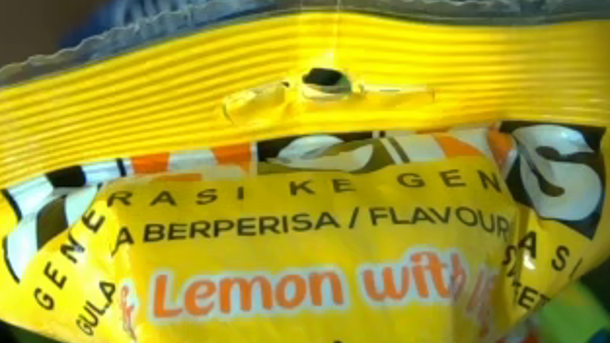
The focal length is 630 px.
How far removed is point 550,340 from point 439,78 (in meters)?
0.172

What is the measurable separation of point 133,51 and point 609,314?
0.189 meters

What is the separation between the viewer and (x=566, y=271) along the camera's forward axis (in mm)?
83

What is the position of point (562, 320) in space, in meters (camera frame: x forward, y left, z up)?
(0.219, -0.089, -0.052)

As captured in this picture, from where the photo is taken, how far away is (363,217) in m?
0.072

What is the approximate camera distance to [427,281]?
6.7 cm

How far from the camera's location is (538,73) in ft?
0.261

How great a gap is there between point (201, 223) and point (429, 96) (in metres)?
0.033

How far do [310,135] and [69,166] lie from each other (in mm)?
32

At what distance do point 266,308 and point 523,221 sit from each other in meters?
0.037

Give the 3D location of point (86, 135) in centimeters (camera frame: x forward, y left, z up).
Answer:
(7.9, 2.7, 0.4)

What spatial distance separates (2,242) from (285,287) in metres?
0.045

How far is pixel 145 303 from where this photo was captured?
0.223 feet

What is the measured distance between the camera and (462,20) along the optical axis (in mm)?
75

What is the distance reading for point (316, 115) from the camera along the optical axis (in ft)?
0.264

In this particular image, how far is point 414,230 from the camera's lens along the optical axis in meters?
0.071

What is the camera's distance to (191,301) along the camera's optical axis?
0.220ft

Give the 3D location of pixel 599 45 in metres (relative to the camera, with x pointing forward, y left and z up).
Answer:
(0.077, -0.035, 0.015)
